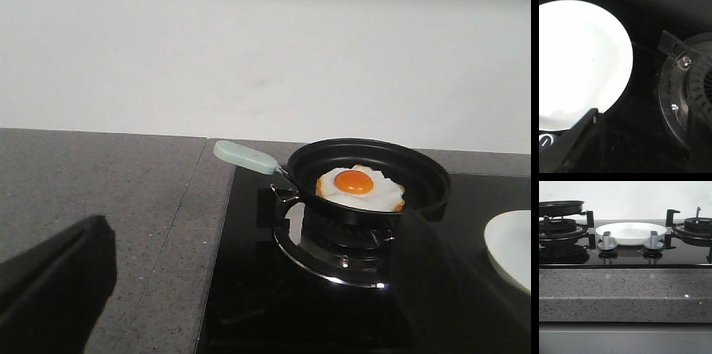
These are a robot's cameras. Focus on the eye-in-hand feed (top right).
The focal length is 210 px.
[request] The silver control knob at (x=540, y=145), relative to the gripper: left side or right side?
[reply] Left.
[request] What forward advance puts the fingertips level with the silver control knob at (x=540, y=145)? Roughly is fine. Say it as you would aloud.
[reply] Three inches.
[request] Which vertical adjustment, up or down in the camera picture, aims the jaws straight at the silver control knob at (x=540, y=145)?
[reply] Down.
